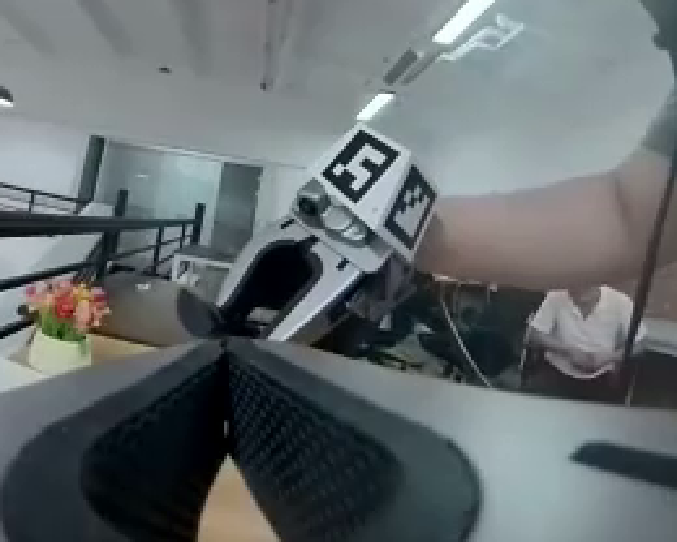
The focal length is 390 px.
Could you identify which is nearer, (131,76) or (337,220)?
(337,220)

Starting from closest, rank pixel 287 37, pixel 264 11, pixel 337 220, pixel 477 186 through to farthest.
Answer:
1. pixel 337 220
2. pixel 264 11
3. pixel 287 37
4. pixel 477 186

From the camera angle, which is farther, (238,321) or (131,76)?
(131,76)

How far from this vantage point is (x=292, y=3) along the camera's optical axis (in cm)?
336.2

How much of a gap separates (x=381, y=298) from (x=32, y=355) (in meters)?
0.717

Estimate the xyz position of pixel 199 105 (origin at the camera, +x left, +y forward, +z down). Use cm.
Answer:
(218.2, 567.5, -262.2)

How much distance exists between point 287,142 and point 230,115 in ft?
3.428

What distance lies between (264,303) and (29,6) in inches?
233.78

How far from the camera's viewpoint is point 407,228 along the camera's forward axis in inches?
12.12

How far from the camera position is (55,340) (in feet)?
2.165

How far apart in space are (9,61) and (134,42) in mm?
2687

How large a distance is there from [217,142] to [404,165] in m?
6.209

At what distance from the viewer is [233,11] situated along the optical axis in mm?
3642

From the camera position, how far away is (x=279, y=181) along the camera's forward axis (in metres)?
6.301

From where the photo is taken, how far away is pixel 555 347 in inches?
81.50

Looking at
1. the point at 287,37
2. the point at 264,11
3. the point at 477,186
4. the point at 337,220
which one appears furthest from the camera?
the point at 477,186

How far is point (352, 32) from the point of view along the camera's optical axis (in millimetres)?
3971

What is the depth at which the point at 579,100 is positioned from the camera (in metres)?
3.537

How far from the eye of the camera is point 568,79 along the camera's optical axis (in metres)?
3.645

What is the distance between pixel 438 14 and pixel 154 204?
5133 millimetres

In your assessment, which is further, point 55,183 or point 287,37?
point 55,183

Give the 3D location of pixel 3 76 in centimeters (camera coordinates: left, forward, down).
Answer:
(566.3, 453.3, -305.2)

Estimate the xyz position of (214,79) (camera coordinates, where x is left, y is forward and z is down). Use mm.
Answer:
(1922, 5654, -3076)
